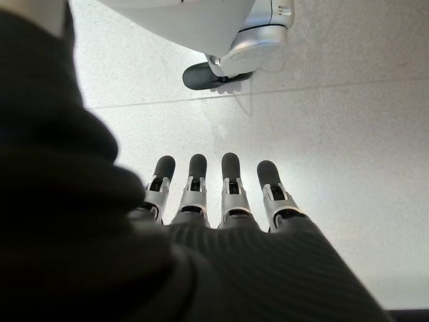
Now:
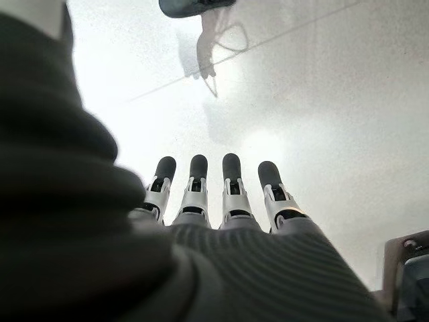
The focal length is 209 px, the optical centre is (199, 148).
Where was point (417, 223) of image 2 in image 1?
out of view
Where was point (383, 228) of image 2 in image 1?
out of view
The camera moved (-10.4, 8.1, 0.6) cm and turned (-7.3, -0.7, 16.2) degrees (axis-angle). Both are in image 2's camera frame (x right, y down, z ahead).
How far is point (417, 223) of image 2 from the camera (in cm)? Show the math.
Match in image 1: out of view, so can't triangulate
Depth by eye: about 64.1 cm
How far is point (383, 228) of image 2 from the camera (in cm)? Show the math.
Match in image 1: out of view, so can't triangulate
Depth by eye: about 64.8 cm
